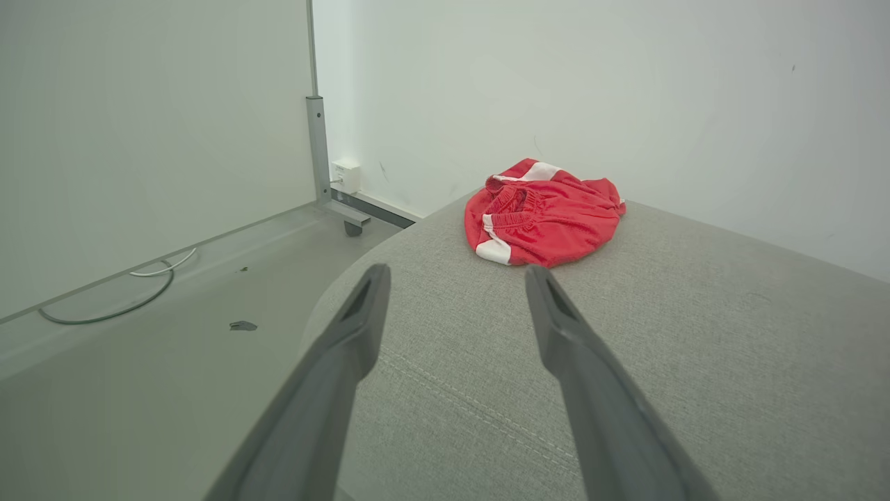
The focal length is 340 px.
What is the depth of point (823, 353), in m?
0.26
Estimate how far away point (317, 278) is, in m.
0.83
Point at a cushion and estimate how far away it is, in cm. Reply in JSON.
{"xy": [695, 348], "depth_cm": 26.4}
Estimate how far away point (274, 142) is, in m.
0.82
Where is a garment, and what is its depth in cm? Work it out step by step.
Pixel: (542, 219)
Edge pixels: (470, 199), (612, 237)
Size in pixels = sqrt((612 - 470)^2 + (237 - 199)^2) = 147 px
True size ≈ 17.1 cm
Distance = focal length * true size / size in pixels = 340 * 17.1 / 147 = 39.6 cm
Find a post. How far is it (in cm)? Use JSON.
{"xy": [319, 149], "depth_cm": 91.4}
